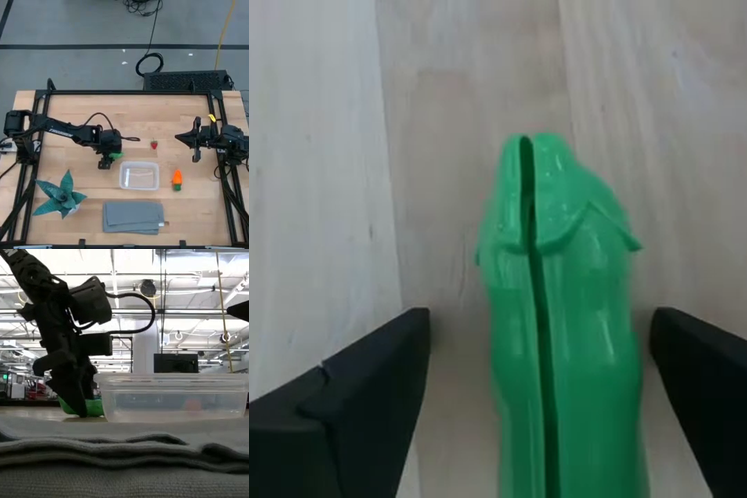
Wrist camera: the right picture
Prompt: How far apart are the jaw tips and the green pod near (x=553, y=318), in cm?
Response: The green pod near (x=553, y=318) lies roughly 2.9 centimeters from the fingertips.

